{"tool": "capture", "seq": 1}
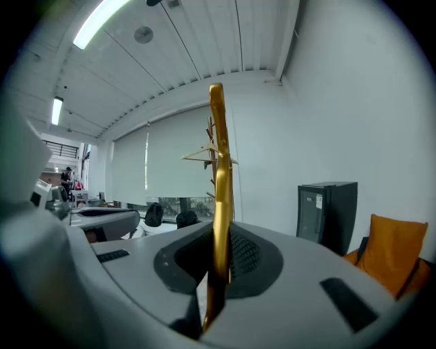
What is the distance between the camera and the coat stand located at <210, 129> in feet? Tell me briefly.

It's about 2.7 ft away.

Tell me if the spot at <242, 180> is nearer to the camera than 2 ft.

no

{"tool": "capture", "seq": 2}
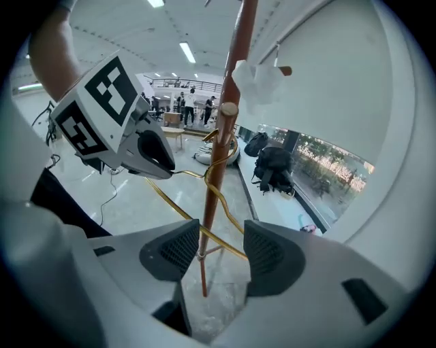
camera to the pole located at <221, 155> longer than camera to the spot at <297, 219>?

no

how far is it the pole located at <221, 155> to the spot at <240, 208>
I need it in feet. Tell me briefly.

Straight line: 3.5 ft.

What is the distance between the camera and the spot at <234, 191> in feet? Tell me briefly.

Roughly 4.5 ft.

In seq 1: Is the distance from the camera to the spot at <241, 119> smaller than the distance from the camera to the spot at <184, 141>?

yes

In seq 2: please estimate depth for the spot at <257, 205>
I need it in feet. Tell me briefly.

Somewhere near 3.1 ft.

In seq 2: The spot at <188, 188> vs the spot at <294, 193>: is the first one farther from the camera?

yes

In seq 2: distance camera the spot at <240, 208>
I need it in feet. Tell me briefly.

Roughly 3.7 ft from the viewpoint.

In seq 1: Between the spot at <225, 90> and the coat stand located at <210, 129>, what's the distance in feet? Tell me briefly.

They're about 3.8 ft apart.

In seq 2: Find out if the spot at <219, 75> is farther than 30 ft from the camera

no

